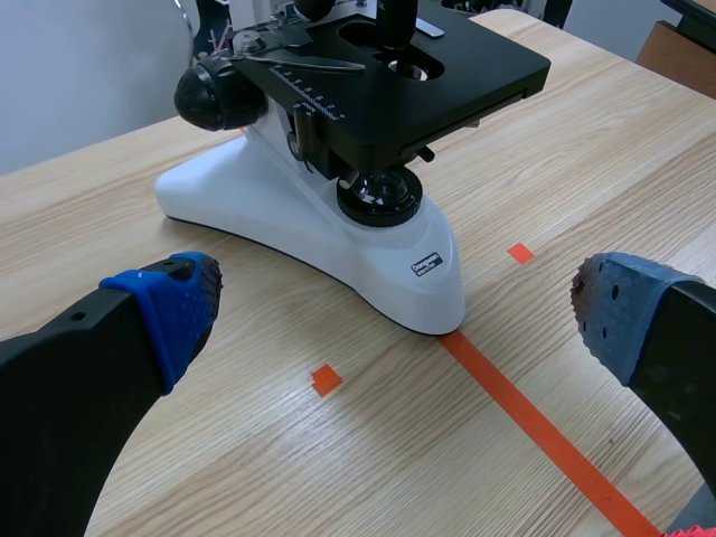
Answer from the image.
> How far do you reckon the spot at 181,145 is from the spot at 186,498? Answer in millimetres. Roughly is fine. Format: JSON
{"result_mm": 369}
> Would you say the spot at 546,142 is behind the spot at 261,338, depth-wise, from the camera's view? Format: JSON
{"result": true}
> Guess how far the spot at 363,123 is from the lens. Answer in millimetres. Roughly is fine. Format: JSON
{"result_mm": 228}
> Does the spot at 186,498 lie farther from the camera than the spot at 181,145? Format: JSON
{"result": false}
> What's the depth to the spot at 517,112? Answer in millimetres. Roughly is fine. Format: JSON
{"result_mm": 547}
